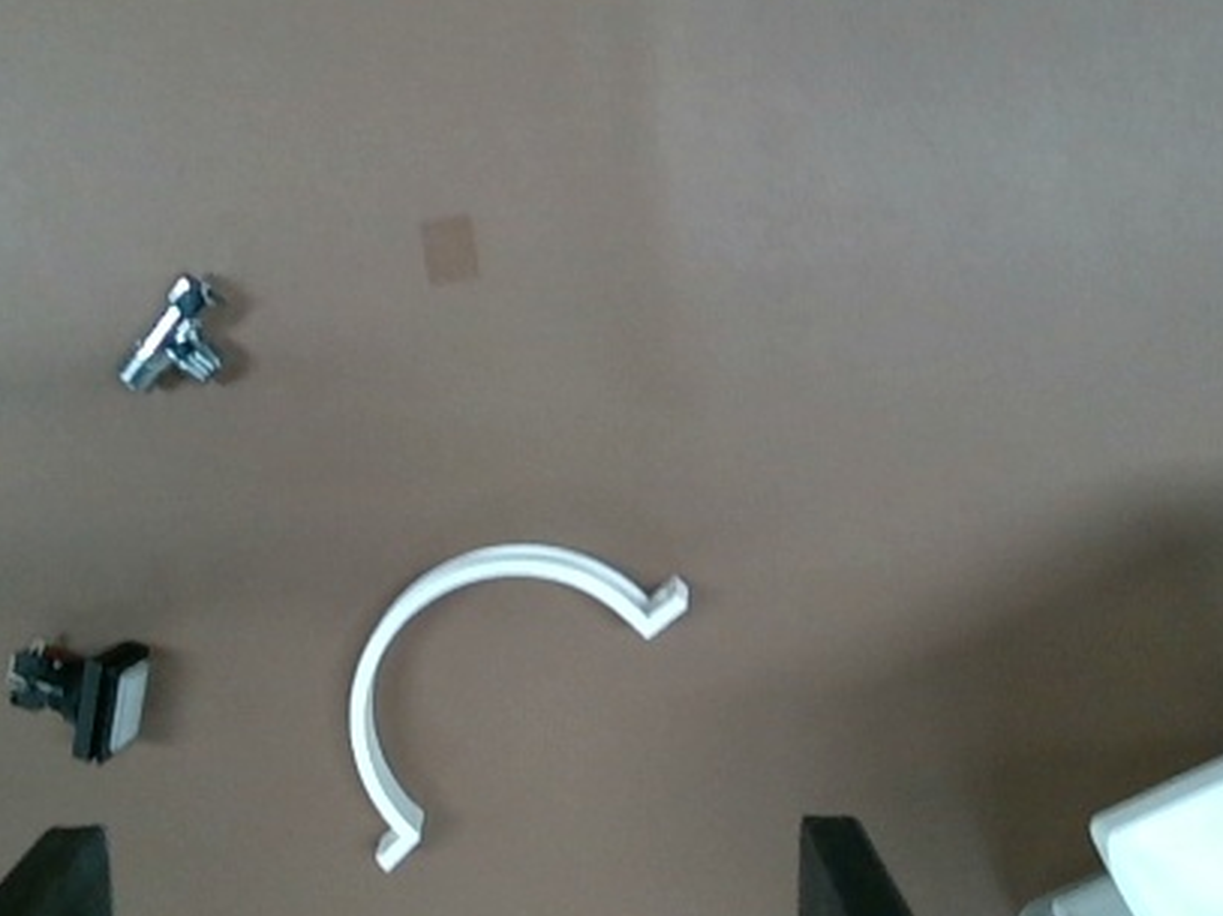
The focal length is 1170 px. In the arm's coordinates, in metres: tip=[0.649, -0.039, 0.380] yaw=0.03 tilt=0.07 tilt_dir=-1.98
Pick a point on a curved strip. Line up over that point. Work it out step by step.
Curved strip: at (503, 563)
Spot straight below the gripper: (536, 414)
Offset right in the picture ≈ -0.017 m
Offset up in the picture ≈ -0.069 m
Picture right, in the arm's axes = (cos(yaw), sin(yaw)) = (cos(0.03), sin(0.03)) = (1.000, 0.030)
Picture up, in the arm's axes = (-sin(yaw), cos(yaw)) = (-0.030, 1.000)
Move = offset right × picture right + offset up × picture up = -0.017 × (1.000, 0.030) + (-0.069) × (-0.030, 1.000) = (-0.015, -0.070) m
New position = tip + move = (0.649, -0.039) + (-0.015, -0.070) = (0.634, -0.109) m
Length of the move = √((-0.015)² + (-0.070)²) = 0.072 m
Lined up already (within 0.02 m)? 0.072 ≥ 0.02, so no
